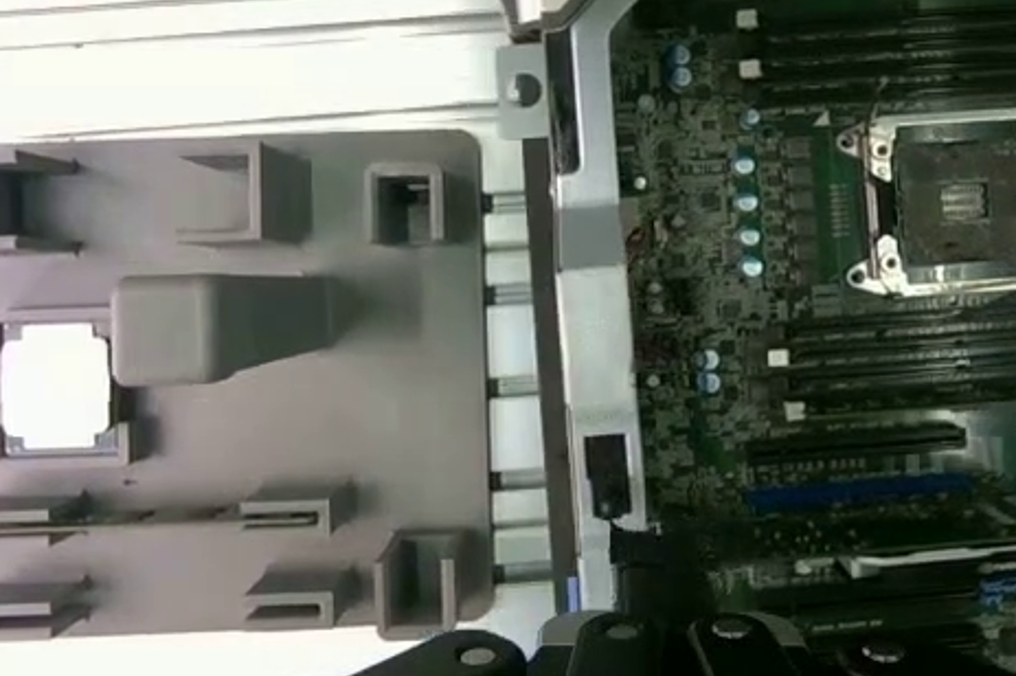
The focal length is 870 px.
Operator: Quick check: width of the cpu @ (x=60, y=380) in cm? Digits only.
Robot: 4.3
